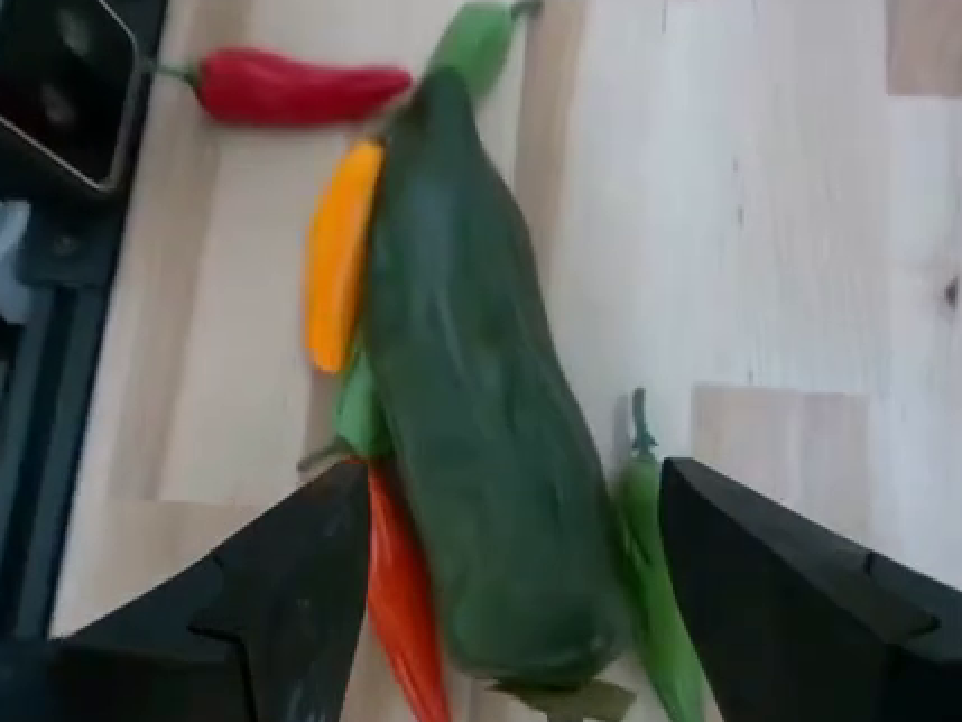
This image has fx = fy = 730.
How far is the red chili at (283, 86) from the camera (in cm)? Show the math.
Physical size ≈ 1.5 cm
Opposite edges: (282, 124), (285, 59)
Size in the image = √((285 − 282)² + (124 − 59)²) = 65 px
Depth = focal length × physical size ÷ size in the image = 730 × 1.5 ÷ 65 = 16.8 cm
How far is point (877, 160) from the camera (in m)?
0.17
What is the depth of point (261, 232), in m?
0.18
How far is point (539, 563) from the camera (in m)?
0.13
